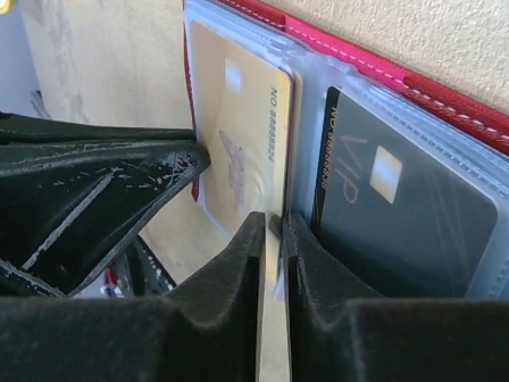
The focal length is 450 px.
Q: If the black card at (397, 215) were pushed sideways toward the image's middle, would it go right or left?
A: Left.
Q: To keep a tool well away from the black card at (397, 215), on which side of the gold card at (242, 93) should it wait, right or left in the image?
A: Left.
